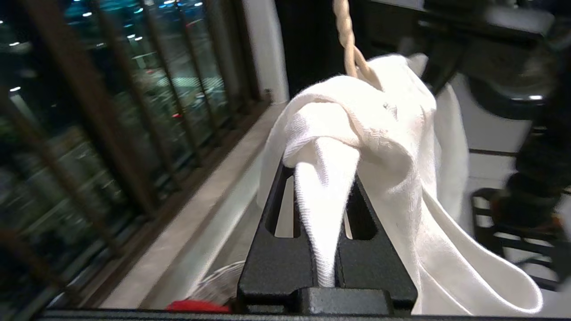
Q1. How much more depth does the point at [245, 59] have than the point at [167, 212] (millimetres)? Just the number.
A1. 356

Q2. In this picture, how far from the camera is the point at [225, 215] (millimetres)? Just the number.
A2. 1035

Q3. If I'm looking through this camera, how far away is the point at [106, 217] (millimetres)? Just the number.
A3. 754

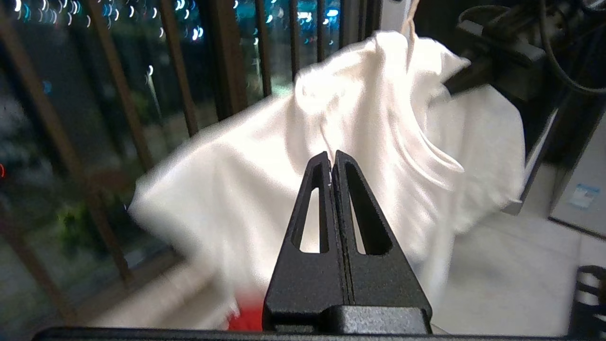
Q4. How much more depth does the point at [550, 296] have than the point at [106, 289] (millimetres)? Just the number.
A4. 306

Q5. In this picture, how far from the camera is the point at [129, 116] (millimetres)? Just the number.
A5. 631

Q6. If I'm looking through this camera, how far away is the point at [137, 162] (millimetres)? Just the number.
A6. 689

